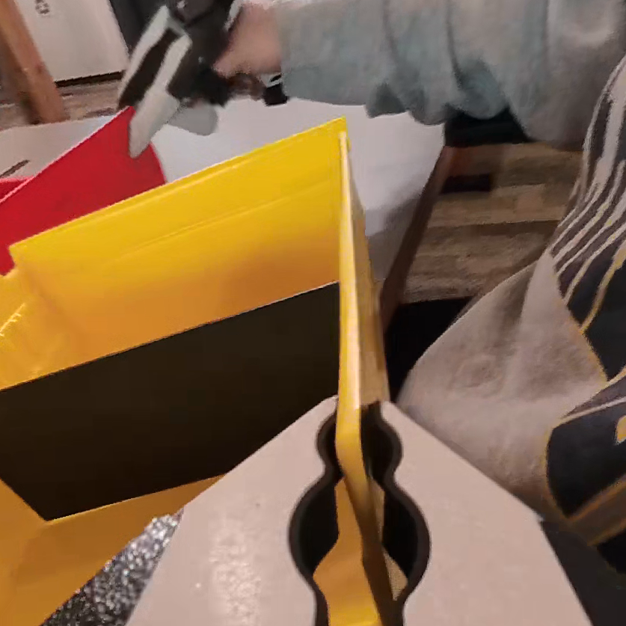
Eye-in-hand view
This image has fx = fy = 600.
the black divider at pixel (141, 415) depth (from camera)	26.8 centimetres
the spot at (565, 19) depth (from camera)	46.6 centimetres
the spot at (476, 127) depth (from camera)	57.4 centimetres
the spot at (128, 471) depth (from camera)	28.2 centimetres
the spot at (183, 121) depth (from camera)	56.8 centimetres
